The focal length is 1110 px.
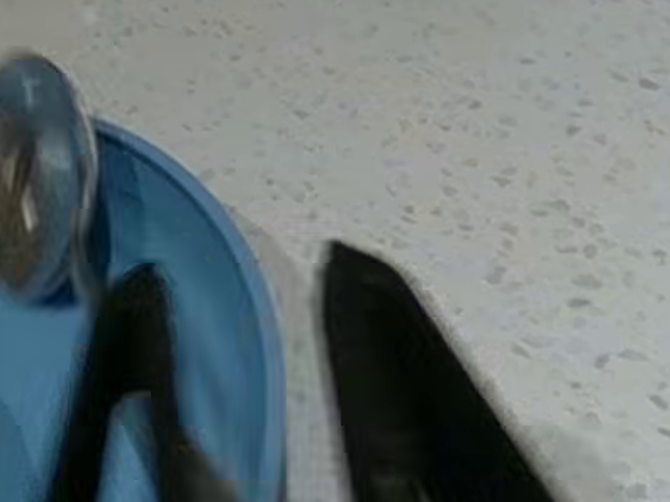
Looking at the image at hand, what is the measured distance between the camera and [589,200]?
0.867 ft

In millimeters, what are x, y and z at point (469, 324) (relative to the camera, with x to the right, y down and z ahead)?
(27, 16, 239)

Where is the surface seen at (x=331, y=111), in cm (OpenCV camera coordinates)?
(-0.3, -3.7, 29.8)

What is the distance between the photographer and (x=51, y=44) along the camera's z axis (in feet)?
1.108

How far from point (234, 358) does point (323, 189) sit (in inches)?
3.31

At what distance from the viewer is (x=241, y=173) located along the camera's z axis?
0.921 feet

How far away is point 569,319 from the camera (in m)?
0.238

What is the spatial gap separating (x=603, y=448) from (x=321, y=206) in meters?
0.091

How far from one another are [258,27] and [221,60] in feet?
0.056

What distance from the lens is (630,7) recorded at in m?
0.315

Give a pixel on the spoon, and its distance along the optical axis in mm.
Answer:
(31,167), 221 mm

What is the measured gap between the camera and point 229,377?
0.644 feet

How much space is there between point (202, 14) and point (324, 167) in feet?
0.283

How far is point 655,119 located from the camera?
28.1cm

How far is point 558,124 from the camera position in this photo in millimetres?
284
